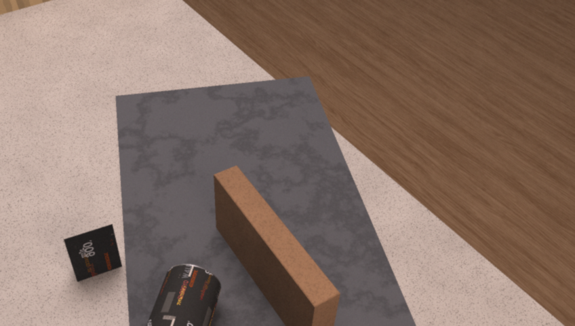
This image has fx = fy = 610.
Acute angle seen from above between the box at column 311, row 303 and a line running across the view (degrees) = 57
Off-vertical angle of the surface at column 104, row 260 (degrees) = 0
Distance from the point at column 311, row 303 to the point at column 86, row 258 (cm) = 22.9
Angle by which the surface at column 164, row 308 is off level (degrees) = 25
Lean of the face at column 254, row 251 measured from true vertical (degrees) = 0
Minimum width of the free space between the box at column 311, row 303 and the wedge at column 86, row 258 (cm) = 10.4
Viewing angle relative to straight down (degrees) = 46
